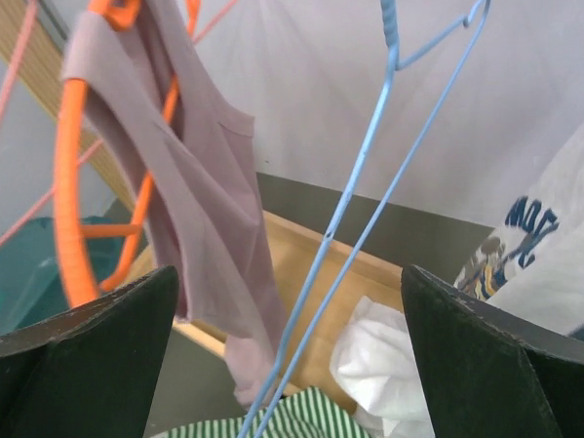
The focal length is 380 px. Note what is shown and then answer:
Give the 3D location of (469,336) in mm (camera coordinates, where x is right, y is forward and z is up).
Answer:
(43, 90, -28)

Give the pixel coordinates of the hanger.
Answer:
(388, 27)

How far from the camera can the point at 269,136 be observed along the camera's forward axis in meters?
0.684

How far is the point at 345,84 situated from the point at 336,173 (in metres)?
0.197

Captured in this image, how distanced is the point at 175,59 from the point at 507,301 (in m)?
0.285

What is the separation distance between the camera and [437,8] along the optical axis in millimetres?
400

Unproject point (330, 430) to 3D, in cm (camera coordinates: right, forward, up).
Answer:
(4.3, 42.8, -24.0)

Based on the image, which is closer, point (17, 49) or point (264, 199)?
point (17, 49)

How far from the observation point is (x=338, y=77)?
0.522 m

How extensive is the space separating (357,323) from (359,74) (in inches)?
12.83

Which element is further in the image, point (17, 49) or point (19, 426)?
point (17, 49)

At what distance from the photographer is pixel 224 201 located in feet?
1.120

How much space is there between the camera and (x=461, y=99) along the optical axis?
1.563ft

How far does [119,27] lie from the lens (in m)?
0.237

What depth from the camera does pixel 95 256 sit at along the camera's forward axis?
70.3 centimetres

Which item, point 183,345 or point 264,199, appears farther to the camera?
point 264,199

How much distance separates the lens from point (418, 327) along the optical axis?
0.126 metres

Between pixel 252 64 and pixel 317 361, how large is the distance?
0.446m
